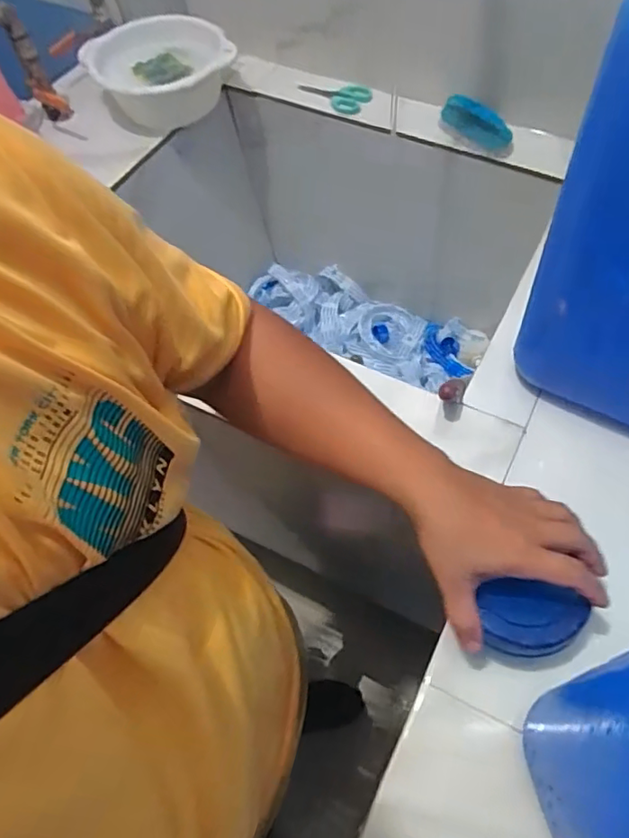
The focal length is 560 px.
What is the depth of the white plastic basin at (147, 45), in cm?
87.8
